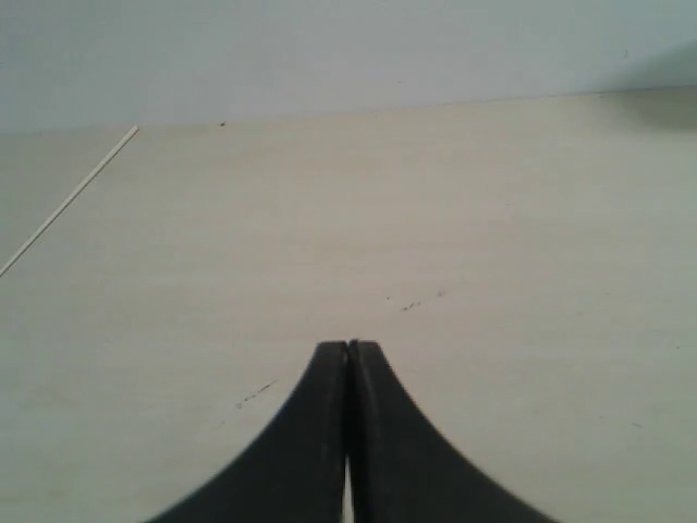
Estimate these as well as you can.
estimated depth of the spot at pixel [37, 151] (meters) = 0.69
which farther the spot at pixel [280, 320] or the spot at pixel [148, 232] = spot at pixel [148, 232]
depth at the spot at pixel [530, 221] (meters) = 0.45
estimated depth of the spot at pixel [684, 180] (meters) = 0.47
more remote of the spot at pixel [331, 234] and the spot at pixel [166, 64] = spot at pixel [166, 64]
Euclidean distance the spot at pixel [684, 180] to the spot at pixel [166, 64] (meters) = 0.57
